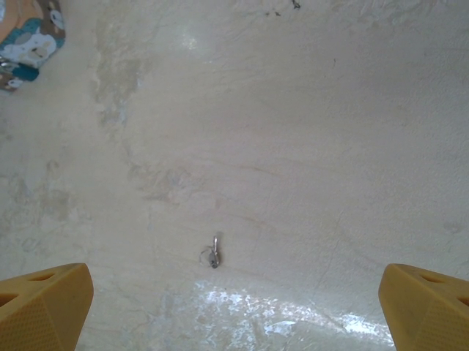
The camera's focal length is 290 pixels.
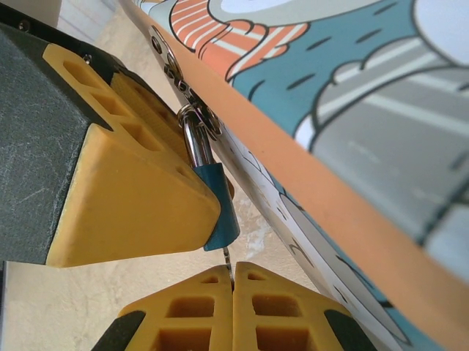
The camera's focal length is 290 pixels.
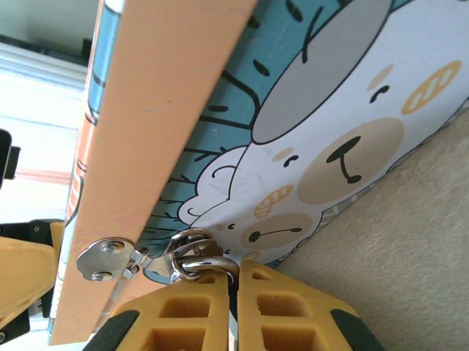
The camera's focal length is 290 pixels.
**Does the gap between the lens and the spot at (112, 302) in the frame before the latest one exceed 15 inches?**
Nope.

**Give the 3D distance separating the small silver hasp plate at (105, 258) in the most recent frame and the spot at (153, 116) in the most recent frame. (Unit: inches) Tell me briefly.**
Around 1.7 inches.

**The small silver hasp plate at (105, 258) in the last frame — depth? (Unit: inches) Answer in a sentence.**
I'd say 2.8 inches.

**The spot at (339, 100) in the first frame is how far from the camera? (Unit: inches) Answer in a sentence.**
That's 8.6 inches.

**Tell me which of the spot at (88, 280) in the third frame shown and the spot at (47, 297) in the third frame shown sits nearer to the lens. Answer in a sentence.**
The closer one is the spot at (88, 280) in the third frame shown.

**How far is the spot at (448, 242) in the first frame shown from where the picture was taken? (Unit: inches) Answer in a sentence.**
The spot at (448, 242) in the first frame shown sits about 7.2 inches away.

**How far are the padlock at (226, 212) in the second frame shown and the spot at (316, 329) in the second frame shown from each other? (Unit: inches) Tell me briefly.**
1.7 inches

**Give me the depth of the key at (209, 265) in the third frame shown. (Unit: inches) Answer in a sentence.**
I'd estimate 3.1 inches.

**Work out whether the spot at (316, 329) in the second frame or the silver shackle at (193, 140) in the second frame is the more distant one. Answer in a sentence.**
I'd go with the silver shackle at (193, 140) in the second frame.

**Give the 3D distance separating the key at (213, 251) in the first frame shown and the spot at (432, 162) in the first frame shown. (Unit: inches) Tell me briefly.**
approx 7.4 inches

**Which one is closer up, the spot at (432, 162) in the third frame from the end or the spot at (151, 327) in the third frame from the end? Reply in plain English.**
Looks like the spot at (432, 162) in the third frame from the end.

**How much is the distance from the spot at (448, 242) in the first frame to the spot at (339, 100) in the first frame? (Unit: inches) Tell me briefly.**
Around 4.7 inches, point to point.

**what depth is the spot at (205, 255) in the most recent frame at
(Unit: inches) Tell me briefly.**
Roughly 3.5 inches.

